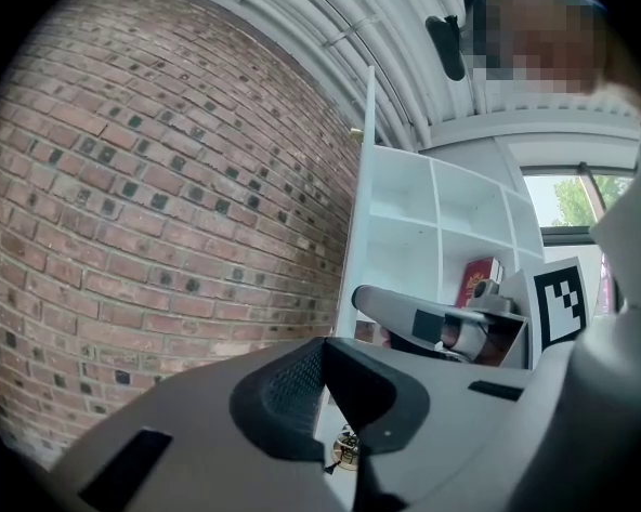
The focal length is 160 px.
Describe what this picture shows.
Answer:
A wide-angle view past a pale gripper with black fingertips shows a brick wall, a white cubby shelf holding a few items, a black-and-white square marker, a window and a white ceiling, with a person's blurred-out face at the top right.
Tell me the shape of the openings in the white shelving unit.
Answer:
The openings in the shelving unit are rectangular.
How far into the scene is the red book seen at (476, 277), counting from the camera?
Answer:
52.0 cm
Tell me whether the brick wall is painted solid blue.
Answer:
No, the brick wall is not painted blue; it is reddish-brown with scattered dark patches.
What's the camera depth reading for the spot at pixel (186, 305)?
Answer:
35.6 cm
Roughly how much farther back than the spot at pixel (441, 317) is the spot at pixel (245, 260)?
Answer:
39.2 cm
